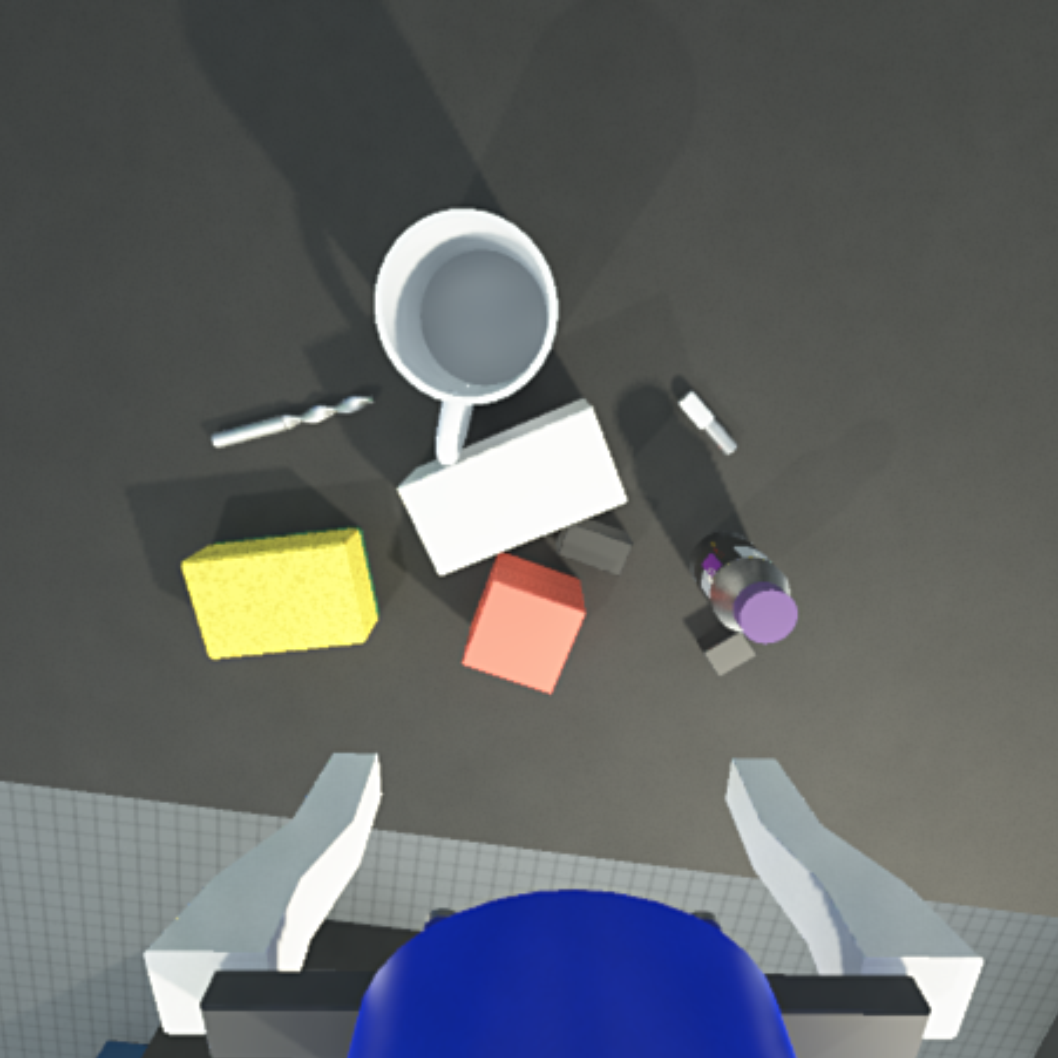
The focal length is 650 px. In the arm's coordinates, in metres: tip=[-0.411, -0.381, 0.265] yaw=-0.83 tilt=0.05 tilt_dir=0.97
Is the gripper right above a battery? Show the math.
Battery: at (707, 423)
Where the gripper would land: (545, 523)
Gap right in the picture ≈ 0.095 m
Gap up in the picture ≈ 0.050 m
Picture right, in the arm's axes = (cos(yaw), sin(yaw)) = (cos(-0.83), sin(-0.83)) = (0.675, -0.738)
Picture up, in the arm's axes = (-sin(yaw), cos(yaw)) = (0.738, 0.675)
Move = gap right · picture right + gap up · picture up = 0.095 · (0.675, -0.738) + 0.050 · (0.738, 0.675) = (0.101, -0.036) m
Goal = tip + move = (-0.411, -0.381) + (0.101, -0.036) = (-0.310, -0.417) m
Length of the move = √(0.101² + (-0.036)²) = 0.107 m
Lined up (within 0.02 m)? 0.107 ≥ 0.02, so no
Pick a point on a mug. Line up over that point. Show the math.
Mug: at (465, 313)
Where the gripper would land: (545, 523)
Gap right in the picture ≈ -0.048 m
Gap up in the picture ≈ 0.108 m
Picture right, in the arm's axes = (cos(yaw), sin(yaw)) = (cos(-0.83), sin(-0.83)) = (0.675, -0.738)
Picture up, in the arm's axes = (-sin(yaw), cos(yaw)) = (0.738, 0.675)
Move = gap right · picture right + gap up · picture up = -0.048 · (0.675, -0.738) + 0.108 · (0.738, 0.675) = (0.047, 0.108) m
Goal = tip + move = (-0.411, -0.381) + (0.047, 0.108) = (-0.364, -0.273) m
Length of the move = √(0.047² + 0.108²) = 0.118 m
Lined up already (within 0.02 m)? 0.118 ≥ 0.02, so no
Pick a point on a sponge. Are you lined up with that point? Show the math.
Sponge: at (282, 592)
Where the gripper would land: (545, 523)
Gap right in the picture ≈ -0.155 m
Gap up in the picture ≈ -0.053 m
Picture right, in the arm's axes = (cos(yaw), sin(yaw)) = (cos(-0.83), sin(-0.83)) = (0.675, -0.738)
Picture up, in the arm's axes = (-sin(yaw), cos(yaw)) = (0.738, 0.675)
Move = gap right · picture right + gap up · picture up = -0.155 · (0.675, -0.738) + (-0.053) · (0.738, 0.675) = (-0.144, 0.079) m
Goal = tip + move = (-0.411, -0.381) + (-0.144, 0.079) = (-0.555, -0.302) m
Length of the move = √((-0.144)² + 0.079²) = 0.164 m
Lined up (within 0.02 m)? 0.164 ≥ 0.02, so no
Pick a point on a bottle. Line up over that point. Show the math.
Bottle: at (744, 587)
Where the gripper would land: (545, 523)
Gap right in the picture ≈ 0.108 m
Gap up in the picture ≈ -0.030 m
Picture right, in the arm's axes = (cos(yaw), sin(yaw)) = (cos(-0.83), sin(-0.83)) = (0.675, -0.738)
Picture up, in the arm's axes = (-sin(yaw), cos(yaw)) = (0.738, 0.675)
Move = gap right · picture right + gap up · picture up = 0.108 · (0.675, -0.738) + (-0.030) · (0.738, 0.675) = (0.051, -0.100) m
Goal = tip + move = (-0.411, -0.381) + (0.051, -0.100) = (-0.360, -0.481) m
Length of the move = √(0.051² + (-0.100)²) = 0.112 m
Lined up already (within 0.02 m)? 0.112 ≥ 0.02, so no
